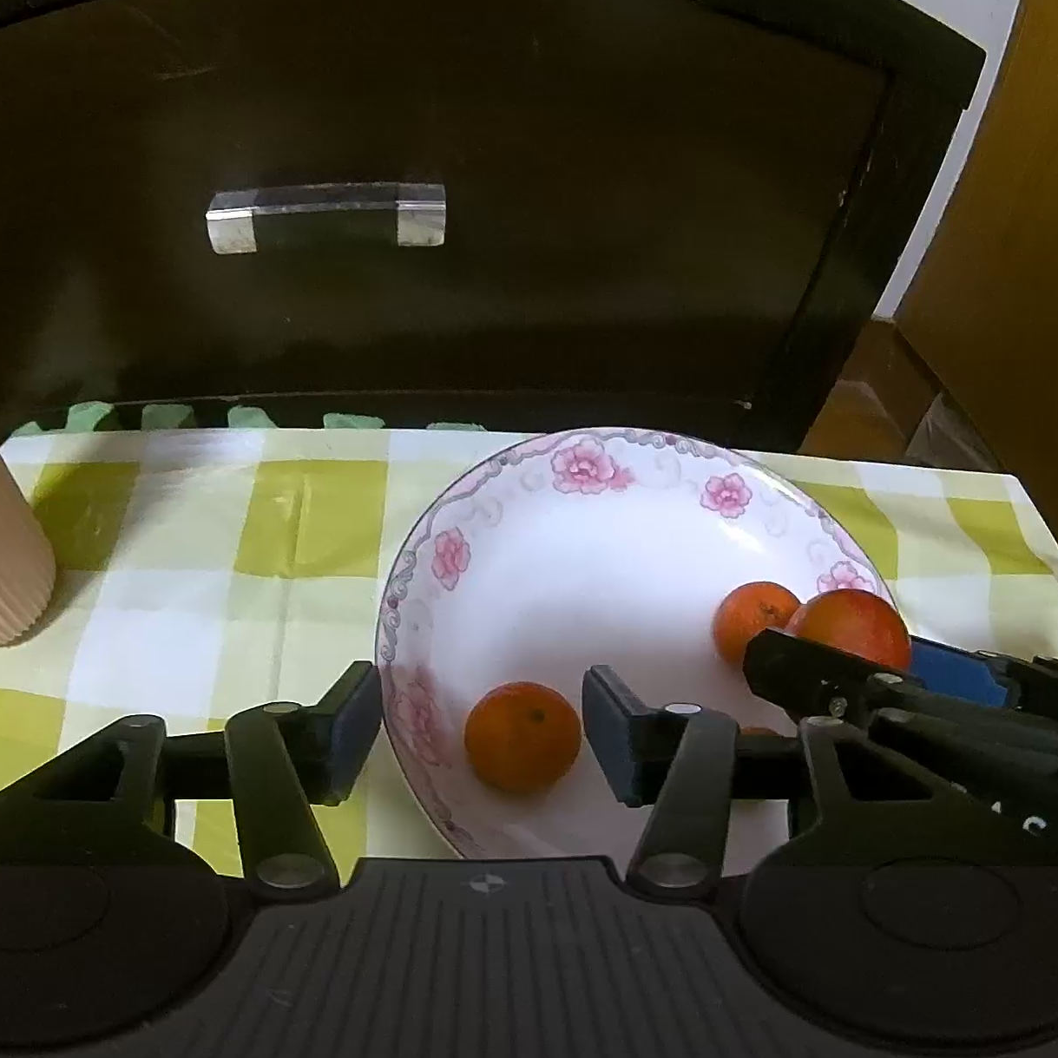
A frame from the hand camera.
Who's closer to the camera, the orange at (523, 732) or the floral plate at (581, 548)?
orange
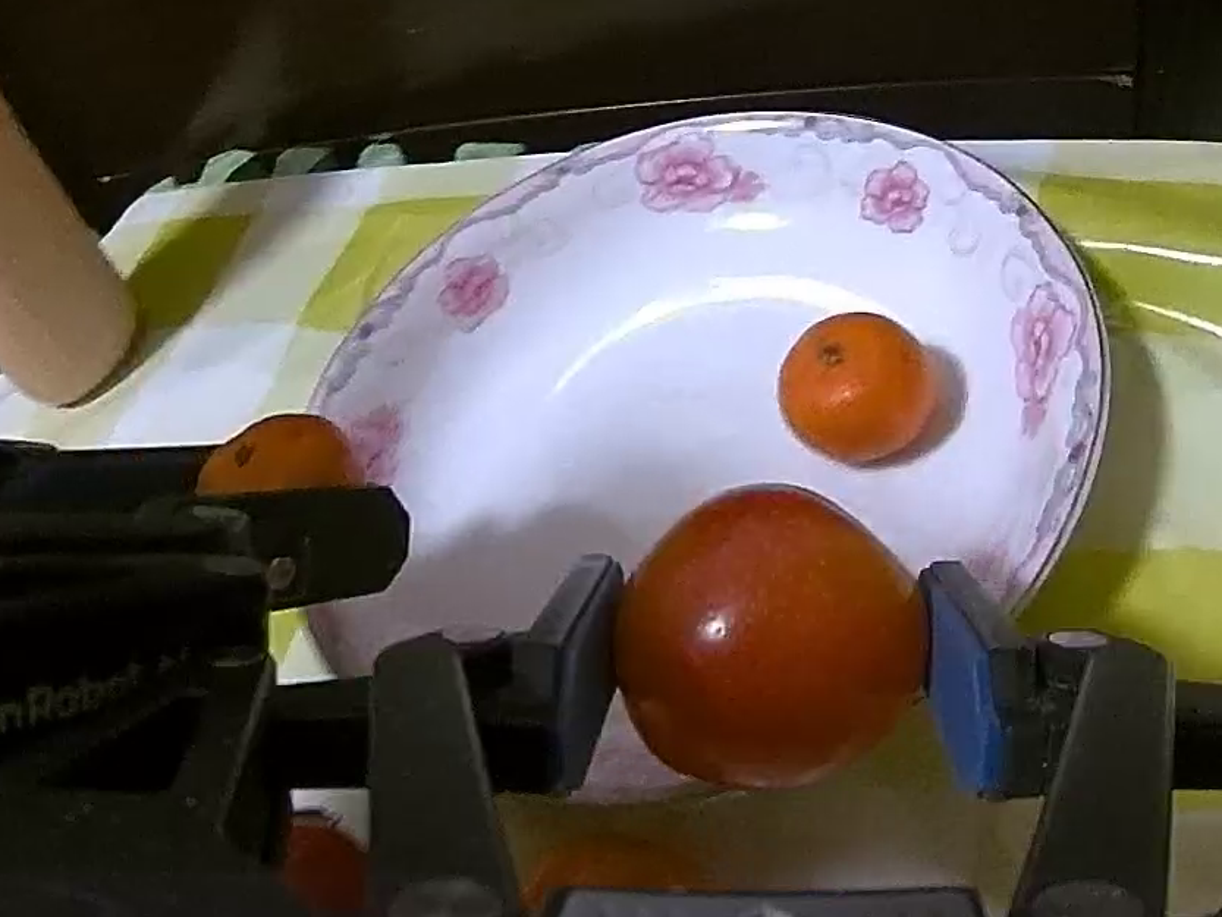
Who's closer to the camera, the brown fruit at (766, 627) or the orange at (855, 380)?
brown fruit
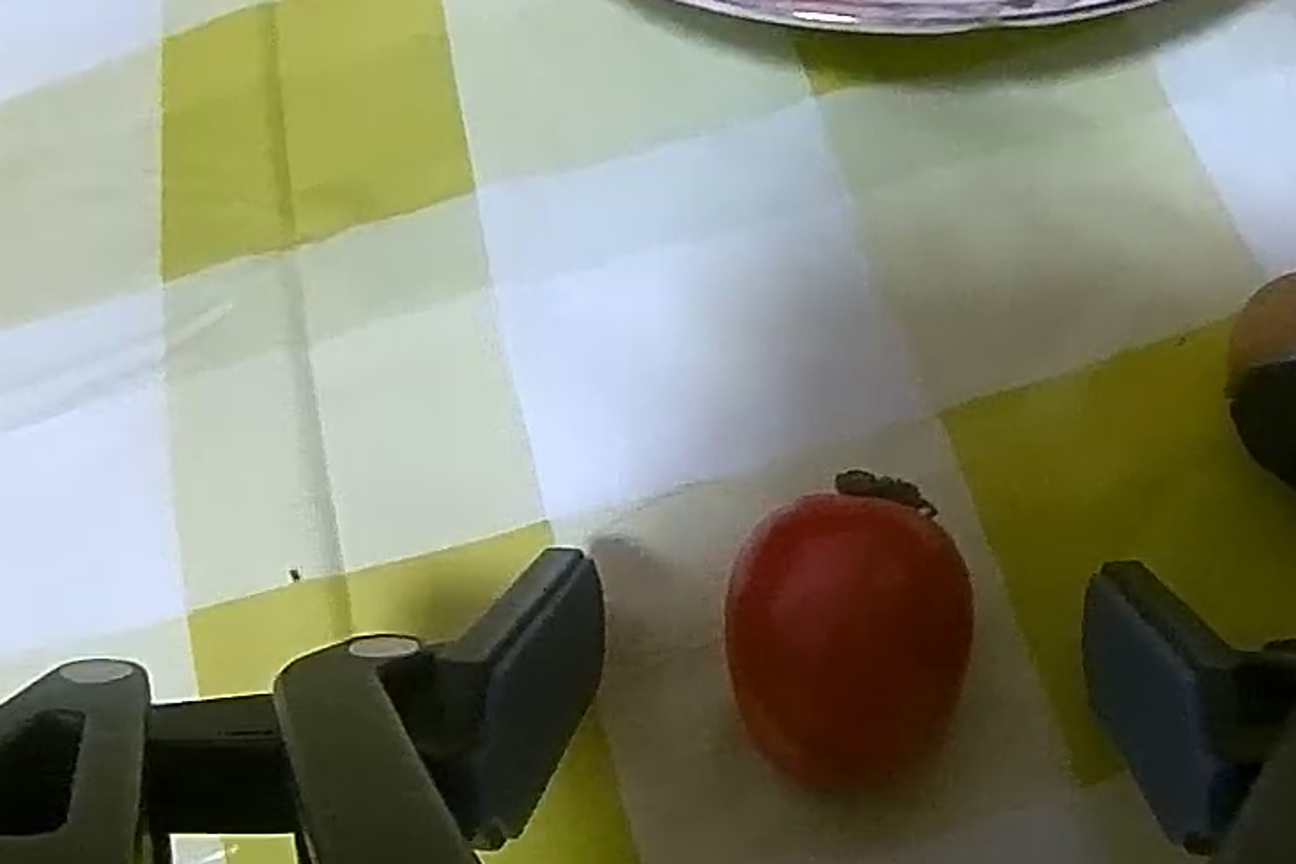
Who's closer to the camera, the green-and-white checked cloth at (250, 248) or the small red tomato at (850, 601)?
small red tomato
